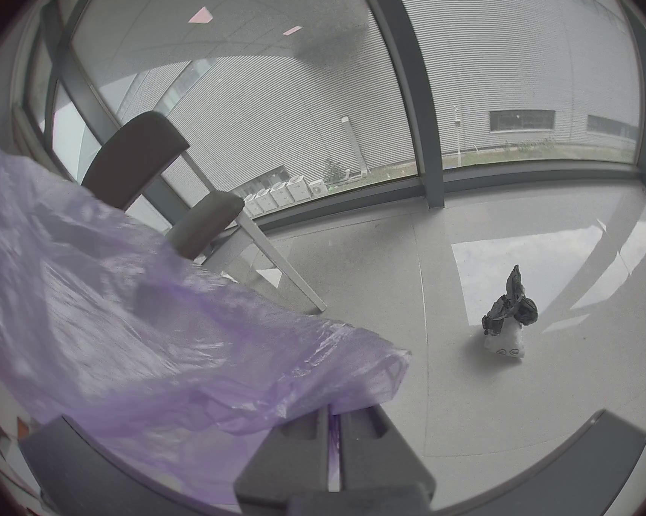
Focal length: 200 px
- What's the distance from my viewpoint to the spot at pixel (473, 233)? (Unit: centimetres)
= 56.0
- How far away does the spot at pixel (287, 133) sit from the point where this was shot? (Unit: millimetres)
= 754
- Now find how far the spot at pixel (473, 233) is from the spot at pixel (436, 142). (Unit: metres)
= 0.327
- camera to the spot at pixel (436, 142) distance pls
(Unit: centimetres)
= 52.2
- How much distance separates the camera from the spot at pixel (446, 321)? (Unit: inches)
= 17.7
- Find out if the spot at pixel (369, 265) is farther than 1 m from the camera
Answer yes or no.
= No
